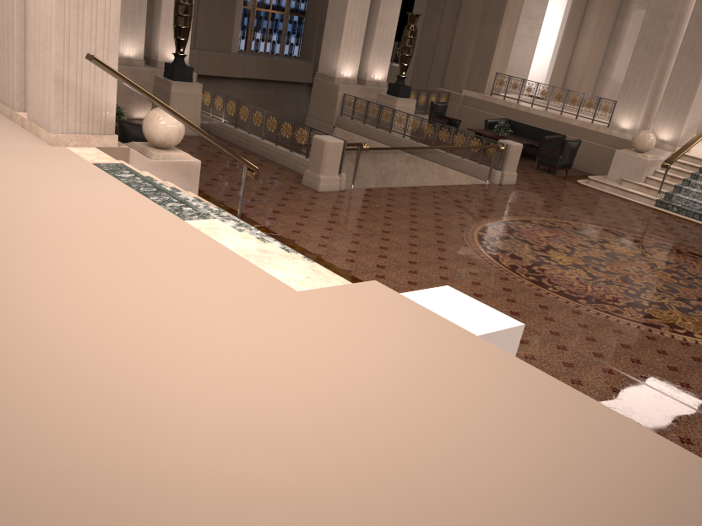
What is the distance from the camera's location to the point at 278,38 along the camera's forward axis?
25872 millimetres

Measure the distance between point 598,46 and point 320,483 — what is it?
23.7m

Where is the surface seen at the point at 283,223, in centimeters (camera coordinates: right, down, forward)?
(-91, -53, 1013)

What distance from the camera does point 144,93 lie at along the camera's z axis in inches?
300

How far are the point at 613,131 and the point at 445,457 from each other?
1647 cm

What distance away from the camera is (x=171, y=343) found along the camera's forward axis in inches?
162

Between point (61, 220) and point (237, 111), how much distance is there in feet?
29.9

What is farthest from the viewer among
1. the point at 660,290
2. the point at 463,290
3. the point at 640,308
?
the point at 660,290

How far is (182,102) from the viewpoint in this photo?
14.2m

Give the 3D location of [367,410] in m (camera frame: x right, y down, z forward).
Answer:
(0.09, 0.77, 3.82)

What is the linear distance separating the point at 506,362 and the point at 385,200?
7.85 metres

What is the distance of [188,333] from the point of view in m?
4.28

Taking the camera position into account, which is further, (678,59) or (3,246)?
(678,59)

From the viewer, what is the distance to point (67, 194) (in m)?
6.36

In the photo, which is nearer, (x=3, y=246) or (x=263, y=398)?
(x=263, y=398)

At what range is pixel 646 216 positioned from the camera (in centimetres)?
1500

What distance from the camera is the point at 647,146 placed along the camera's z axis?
16.9 meters

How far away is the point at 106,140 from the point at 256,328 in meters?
4.56

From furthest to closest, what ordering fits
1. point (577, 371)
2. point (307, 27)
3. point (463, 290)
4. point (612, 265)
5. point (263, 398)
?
point (307, 27)
point (612, 265)
point (463, 290)
point (577, 371)
point (263, 398)

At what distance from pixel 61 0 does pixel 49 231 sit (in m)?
3.12

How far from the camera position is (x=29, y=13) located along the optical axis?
787cm

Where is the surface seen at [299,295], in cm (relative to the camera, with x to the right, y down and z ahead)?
(-36, 22, 516)

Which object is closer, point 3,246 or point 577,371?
point 3,246
